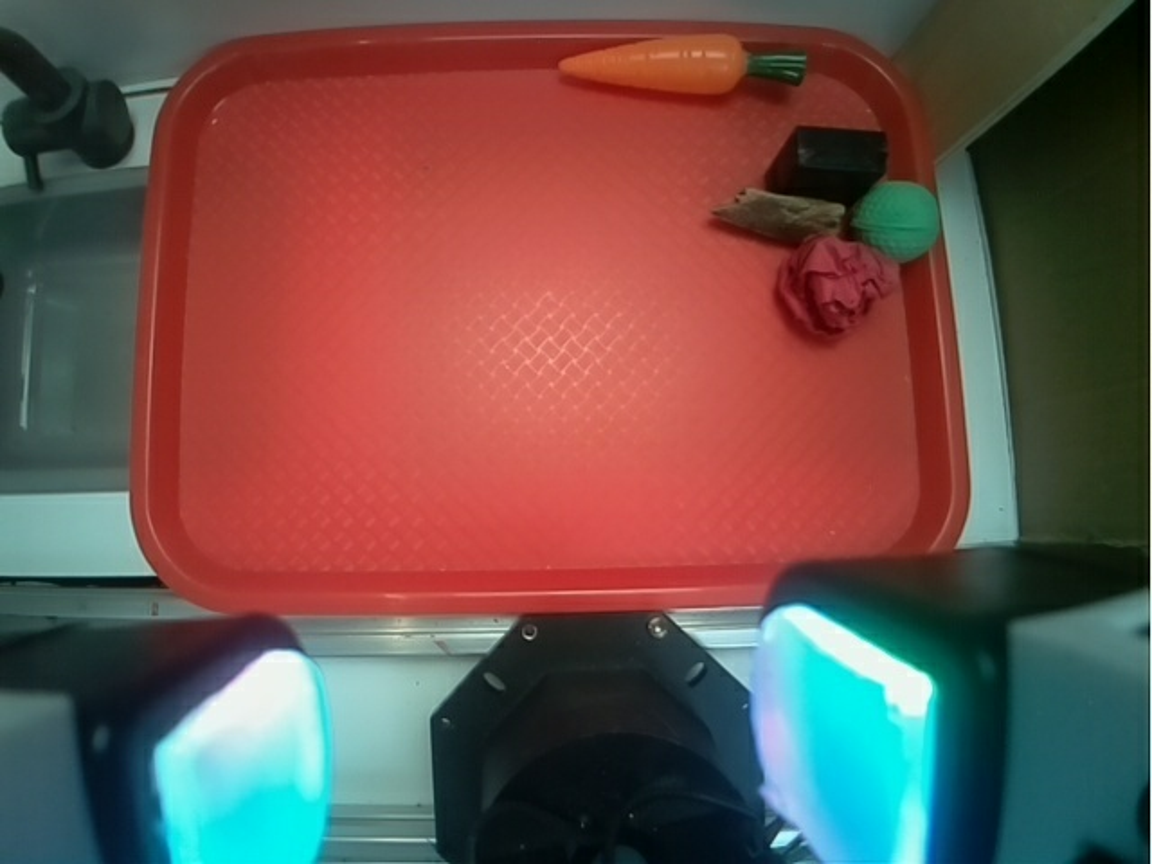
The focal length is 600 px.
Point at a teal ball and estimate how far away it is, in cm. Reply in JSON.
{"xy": [895, 218], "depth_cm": 27.6}
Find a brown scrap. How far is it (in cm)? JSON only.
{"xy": [778, 215], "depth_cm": 29.5}
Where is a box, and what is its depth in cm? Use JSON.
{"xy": [827, 162], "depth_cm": 27.3}
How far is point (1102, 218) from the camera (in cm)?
24.6
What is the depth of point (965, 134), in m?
0.28
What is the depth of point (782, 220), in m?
0.30
